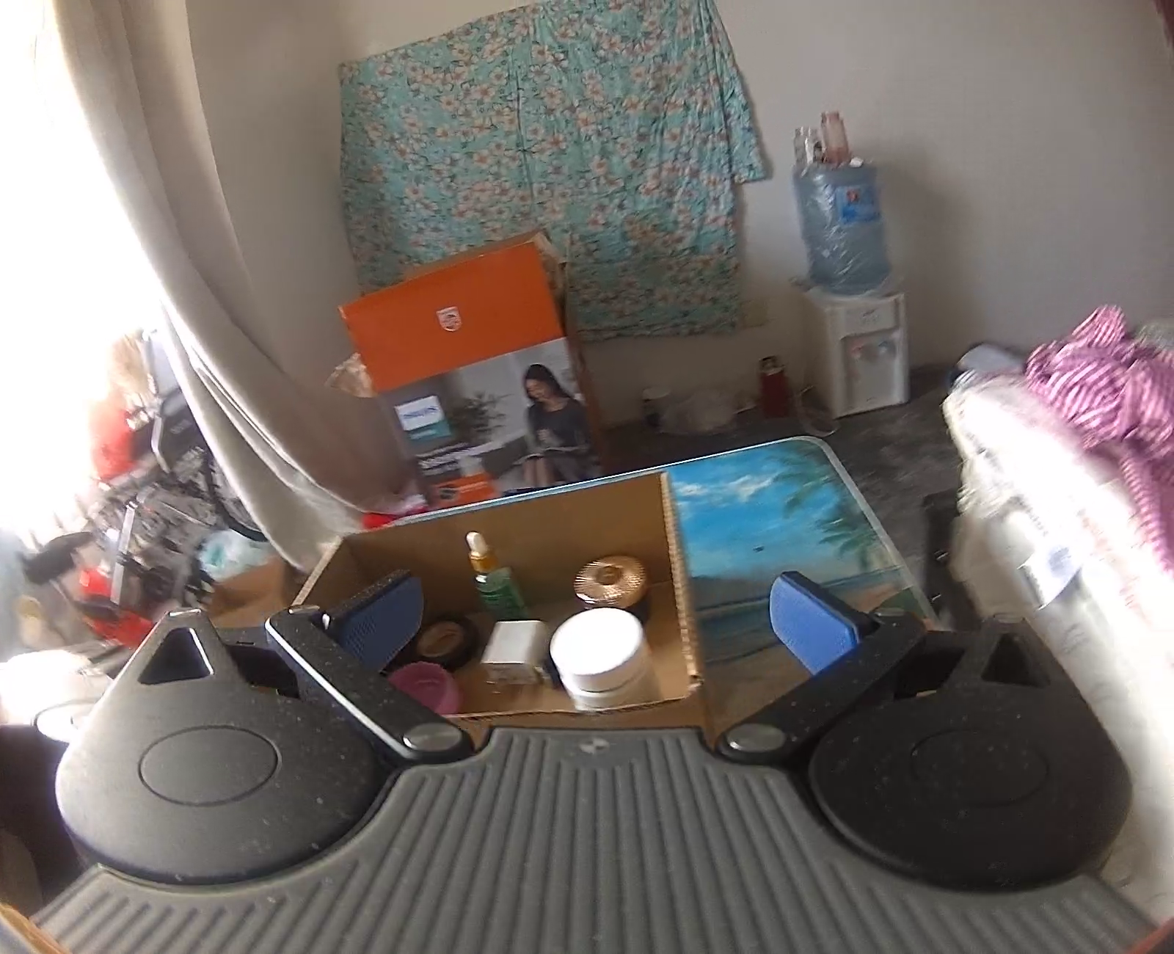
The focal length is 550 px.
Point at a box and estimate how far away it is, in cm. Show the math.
Pixel: (470, 359)
Edges: (376, 398), (579, 351)
Size in the image = sqrt((579 - 376)**2 + (398 - 351)**2) = 208 px
Real size ~ 46.8 cm
Depth = focal length * real size / size in the image = 550 * 46.8 / 208 = 123.8 cm
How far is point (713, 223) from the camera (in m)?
1.567
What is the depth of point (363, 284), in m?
1.768
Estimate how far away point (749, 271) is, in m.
1.616
